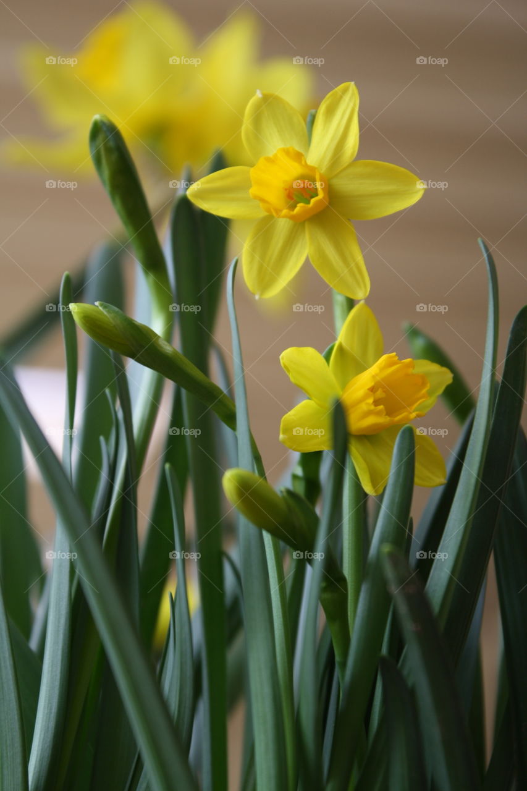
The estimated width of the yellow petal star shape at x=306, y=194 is 6 centimetres.
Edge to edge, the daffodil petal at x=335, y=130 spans 1 centimetre.
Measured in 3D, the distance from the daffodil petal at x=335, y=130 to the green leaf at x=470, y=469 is 9 centimetres.
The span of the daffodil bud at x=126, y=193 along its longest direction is 5 centimetres.
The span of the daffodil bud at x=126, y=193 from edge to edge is 1 centimetre.
